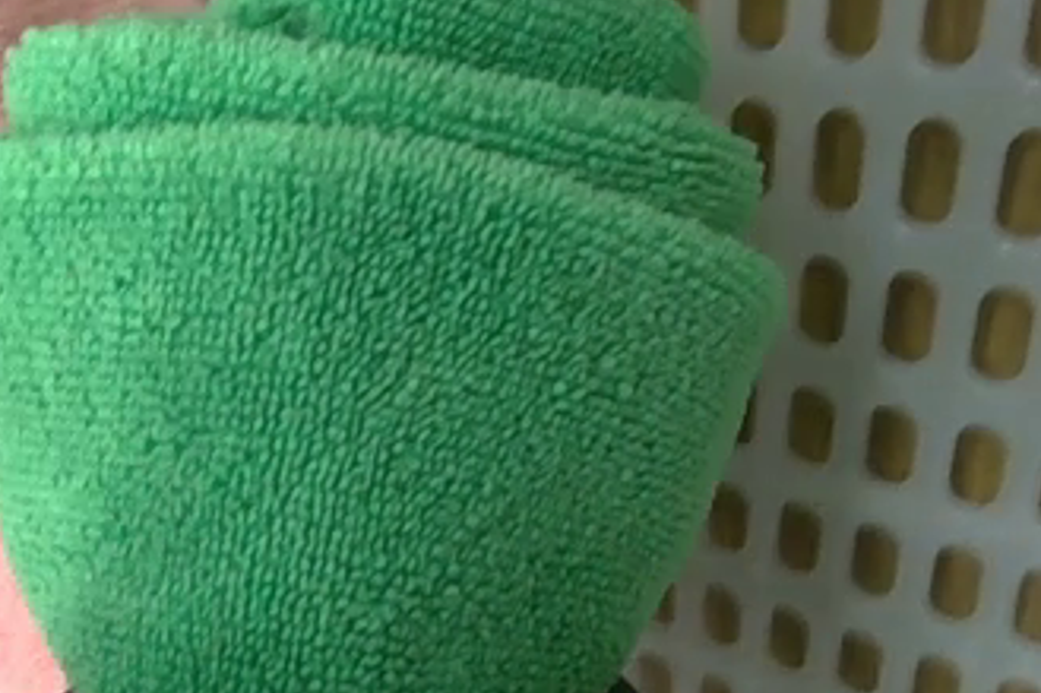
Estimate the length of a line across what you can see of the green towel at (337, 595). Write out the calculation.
Actual size ≈ 5.0 cm
Endpoints: (57, 654), (698, 520)
Apparent size = sqrt((698 - 57)^2 + (654 - 520)^2) = 655 px
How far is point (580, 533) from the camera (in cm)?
8.8
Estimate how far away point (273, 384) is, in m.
0.081
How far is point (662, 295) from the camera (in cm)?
8.4
